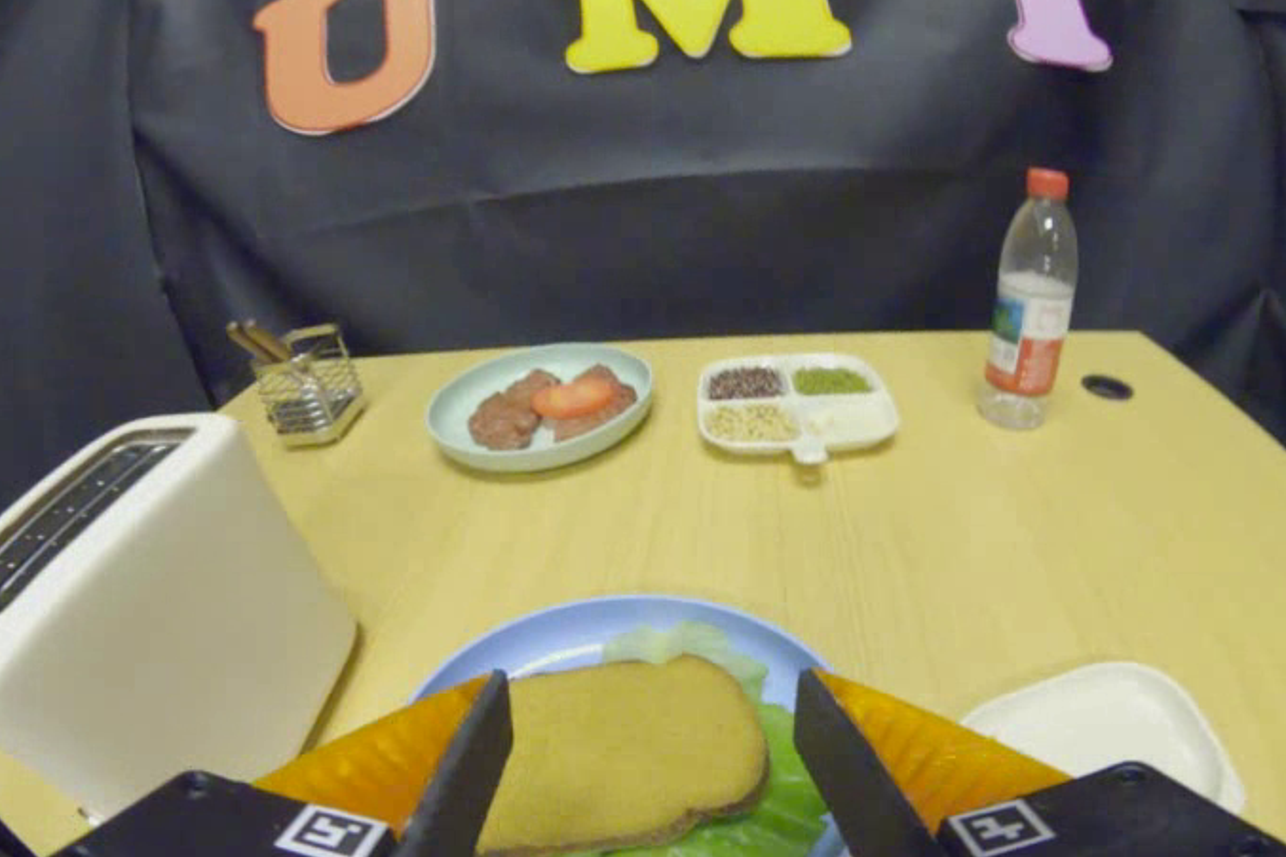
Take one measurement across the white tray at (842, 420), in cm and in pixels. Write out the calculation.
True span ≈ 16.0 cm
Edge pixels: (698, 414), (894, 404)
Span in pixels = √((894 - 698)² + (414 - 404)²) = 196 px
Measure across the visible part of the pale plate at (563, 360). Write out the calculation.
True span ≈ 20.1 cm
Edge pixels: (430, 430), (652, 385)
Span in pixels = √((652 - 430)² + (430 - 385)²) = 227 px
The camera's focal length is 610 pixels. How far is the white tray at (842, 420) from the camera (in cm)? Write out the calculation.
Distance = focal length · true span / span in pixels = 610 · 16.0 / 196 = 49.8 cm
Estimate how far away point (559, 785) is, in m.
0.181
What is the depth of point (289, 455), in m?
0.502
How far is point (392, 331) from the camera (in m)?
0.804
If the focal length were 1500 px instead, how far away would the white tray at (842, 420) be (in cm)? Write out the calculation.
Distance = focal length · true span / span in pixels = 1500 · 16.0 / 196 = 122.4 cm
